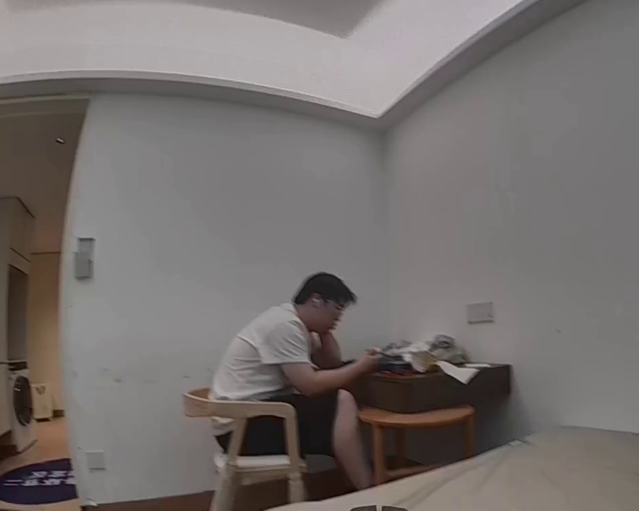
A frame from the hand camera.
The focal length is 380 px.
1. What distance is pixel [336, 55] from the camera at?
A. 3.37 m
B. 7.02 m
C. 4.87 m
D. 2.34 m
D. 2.34 m
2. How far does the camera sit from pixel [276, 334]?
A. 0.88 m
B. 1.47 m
B. 1.47 m
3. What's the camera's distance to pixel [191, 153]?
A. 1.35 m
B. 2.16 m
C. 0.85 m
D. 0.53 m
B. 2.16 m
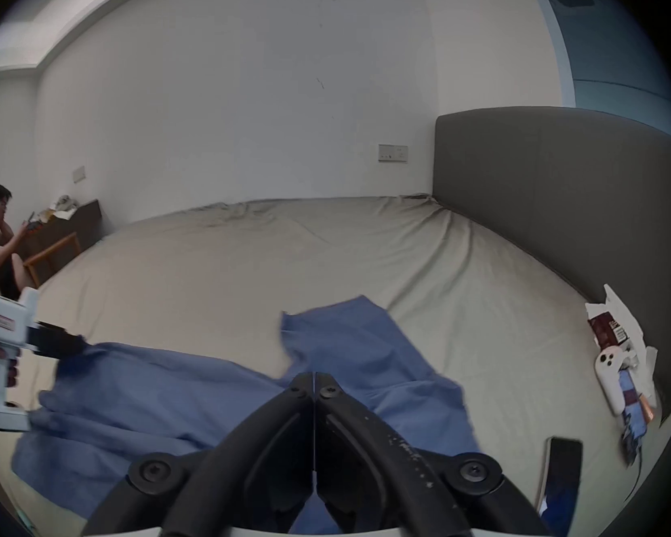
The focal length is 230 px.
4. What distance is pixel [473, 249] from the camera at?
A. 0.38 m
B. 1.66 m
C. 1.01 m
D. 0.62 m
D. 0.62 m
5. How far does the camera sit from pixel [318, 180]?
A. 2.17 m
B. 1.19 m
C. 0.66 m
B. 1.19 m
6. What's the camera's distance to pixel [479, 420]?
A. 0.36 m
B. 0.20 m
B. 0.20 m
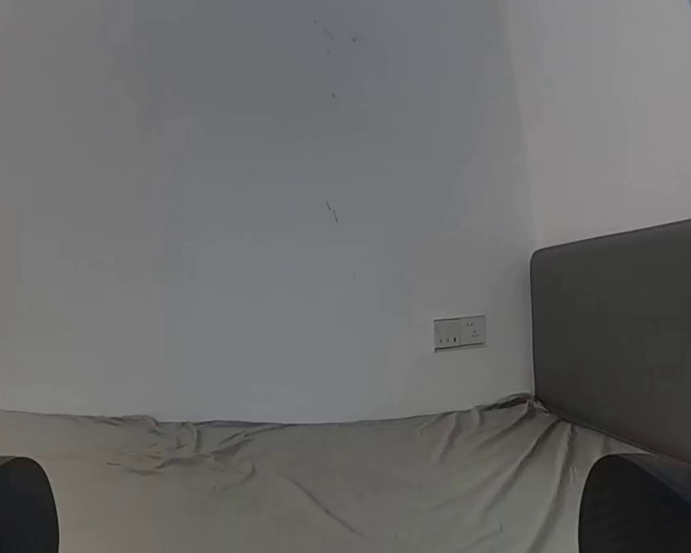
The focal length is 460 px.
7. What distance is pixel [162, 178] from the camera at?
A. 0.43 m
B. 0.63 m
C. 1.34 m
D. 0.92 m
C. 1.34 m
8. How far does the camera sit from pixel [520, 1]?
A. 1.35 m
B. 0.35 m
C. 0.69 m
A. 1.35 m
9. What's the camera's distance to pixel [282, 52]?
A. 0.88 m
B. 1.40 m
B. 1.40 m
